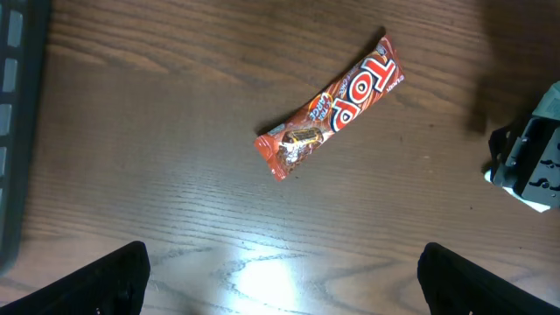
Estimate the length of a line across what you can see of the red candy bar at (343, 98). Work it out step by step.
Real size ≈ 16.9 cm
Endpoints: (265, 160), (396, 57)
Size in the image = √((396 − 265)² + (160 − 57)²) = 167 px
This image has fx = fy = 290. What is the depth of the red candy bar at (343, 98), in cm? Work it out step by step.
Distance from the camera = focal length × real size / size in the image = 290 × 16.9 / 167 = 29.3 cm
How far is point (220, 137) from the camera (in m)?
0.299
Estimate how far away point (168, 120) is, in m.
0.291
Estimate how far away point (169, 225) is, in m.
0.307
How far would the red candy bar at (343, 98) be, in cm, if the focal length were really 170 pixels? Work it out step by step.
Distance from the camera = focal length × real size / size in the image = 170 × 16.9 / 167 = 17.2 cm
